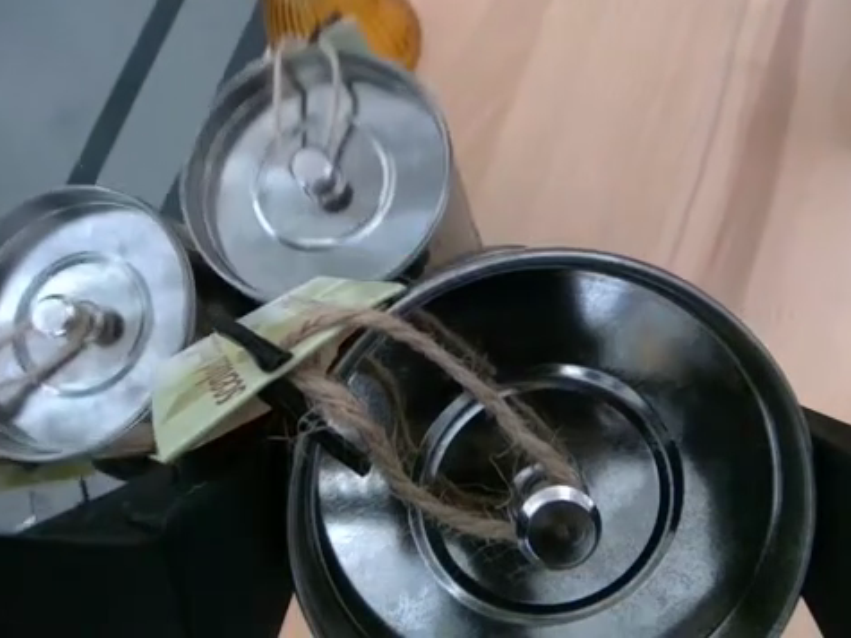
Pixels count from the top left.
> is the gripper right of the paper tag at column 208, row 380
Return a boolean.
true
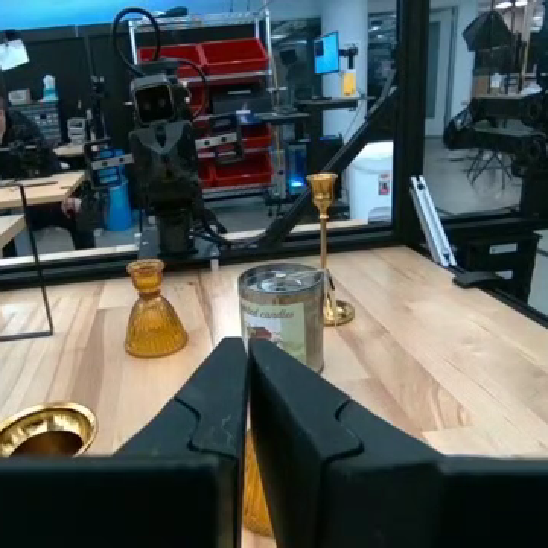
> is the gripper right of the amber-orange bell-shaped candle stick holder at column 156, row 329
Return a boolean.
true
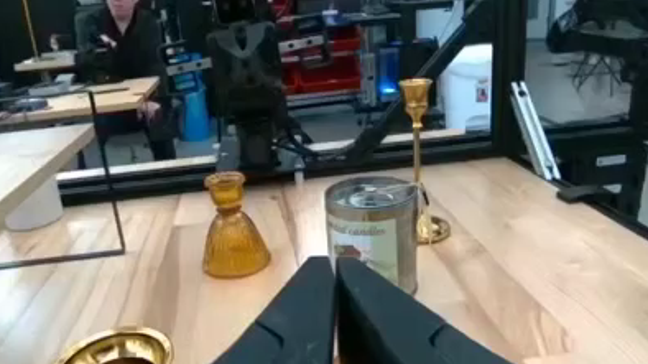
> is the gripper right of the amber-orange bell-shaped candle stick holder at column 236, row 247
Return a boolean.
true
